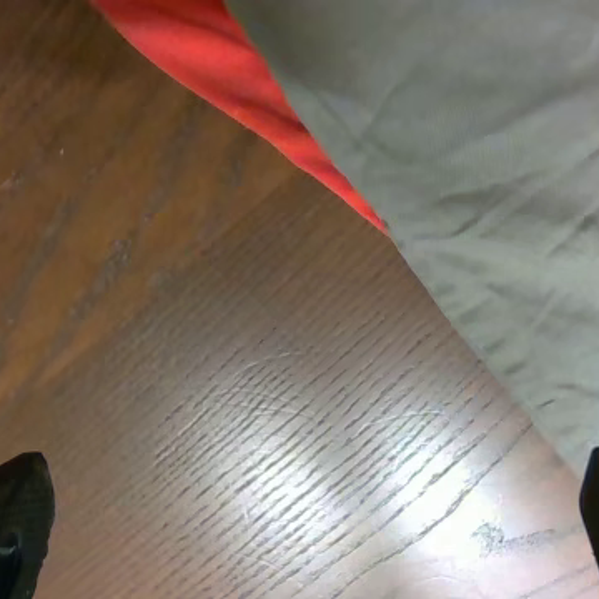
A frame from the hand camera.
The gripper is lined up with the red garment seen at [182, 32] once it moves 4.5 centimetres to the left and 7.7 centimetres up.
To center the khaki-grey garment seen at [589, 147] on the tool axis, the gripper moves 9.9 centimetres to the right and 4.0 centimetres up.
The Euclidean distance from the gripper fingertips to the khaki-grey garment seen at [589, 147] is 16.6 centimetres.
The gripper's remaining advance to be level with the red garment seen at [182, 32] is 13.1 centimetres.
